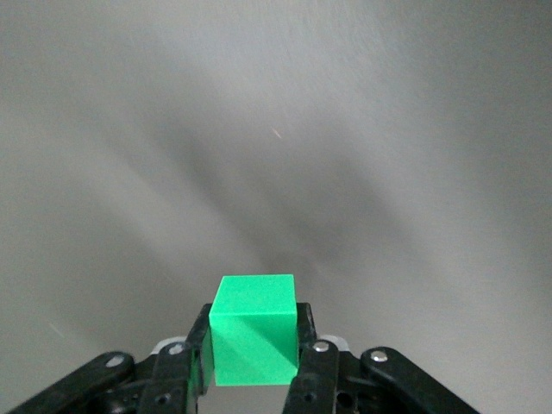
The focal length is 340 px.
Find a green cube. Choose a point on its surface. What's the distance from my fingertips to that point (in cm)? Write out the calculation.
Where the fingertips would meet: at (257, 337), depth ≈ 16.4 cm
Green cube: at (254, 310), depth ≈ 13.6 cm
Forward = object depth - fingertip depth = 13.6 - 16.4 = -2.8 cm
Right of the fingertips ≈ 0.0 cm
Down from the fingertips ≈ -2.1 cm
Straight-line distance = √(forward² + right² + down²) = √((-2.8)² + 0.0² + (-2.1)²) = 3.5 cm
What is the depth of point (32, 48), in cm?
21.7
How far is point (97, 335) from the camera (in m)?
0.293
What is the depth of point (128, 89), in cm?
22.1
